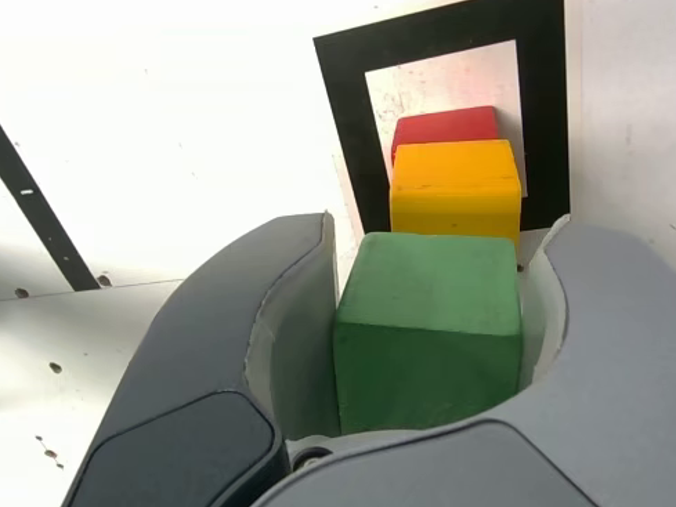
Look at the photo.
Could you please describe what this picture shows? A grey gripper is positioned around a green block, with a yellow block and a red block lined up beyond it on a marked white surface with a black square outline.
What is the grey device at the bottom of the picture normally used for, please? It is a gripper, normally used for grasping and holding objects.
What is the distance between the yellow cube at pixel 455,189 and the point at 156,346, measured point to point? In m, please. Approximately 0.117 meters
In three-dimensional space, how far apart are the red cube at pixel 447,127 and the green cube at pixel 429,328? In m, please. Approximately 0.131 meters
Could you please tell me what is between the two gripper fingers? A green block.
